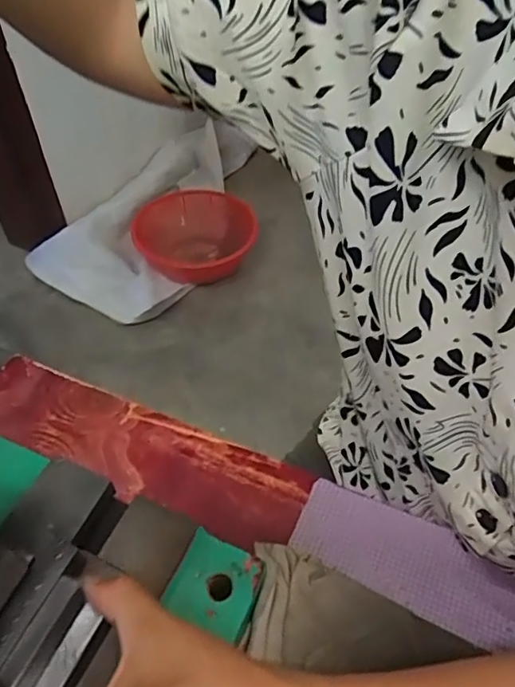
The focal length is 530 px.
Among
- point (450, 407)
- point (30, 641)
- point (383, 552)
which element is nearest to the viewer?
point (30, 641)

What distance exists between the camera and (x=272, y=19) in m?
0.266

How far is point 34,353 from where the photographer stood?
1.387m

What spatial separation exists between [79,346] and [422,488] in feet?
3.928

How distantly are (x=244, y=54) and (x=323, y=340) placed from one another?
1197 millimetres

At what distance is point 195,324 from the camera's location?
153.8cm

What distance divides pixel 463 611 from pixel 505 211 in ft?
0.872

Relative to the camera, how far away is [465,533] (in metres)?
0.310

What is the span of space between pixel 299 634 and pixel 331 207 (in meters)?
0.260

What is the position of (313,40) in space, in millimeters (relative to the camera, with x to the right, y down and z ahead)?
(28, -151, 265)

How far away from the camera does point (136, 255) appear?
1.663 metres

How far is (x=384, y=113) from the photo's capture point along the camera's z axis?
241 mm

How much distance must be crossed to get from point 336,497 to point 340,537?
31mm

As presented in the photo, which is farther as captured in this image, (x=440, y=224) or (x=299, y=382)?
(x=299, y=382)

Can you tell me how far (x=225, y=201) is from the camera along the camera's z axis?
68.51 inches

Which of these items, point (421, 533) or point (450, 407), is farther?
point (421, 533)

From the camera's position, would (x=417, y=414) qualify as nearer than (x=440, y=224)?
No

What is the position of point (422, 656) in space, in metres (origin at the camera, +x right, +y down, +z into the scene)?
(0.103, 0.195, 0.331)

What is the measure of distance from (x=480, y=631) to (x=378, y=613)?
6.6cm

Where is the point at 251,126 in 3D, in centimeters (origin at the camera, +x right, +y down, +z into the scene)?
(-0.4, -12.8, 31.3)

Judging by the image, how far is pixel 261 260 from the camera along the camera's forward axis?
1.681m

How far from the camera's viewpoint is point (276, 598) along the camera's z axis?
33.3cm

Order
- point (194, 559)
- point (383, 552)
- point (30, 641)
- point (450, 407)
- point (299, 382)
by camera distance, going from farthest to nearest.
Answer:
point (299, 382) → point (383, 552) → point (194, 559) → point (450, 407) → point (30, 641)
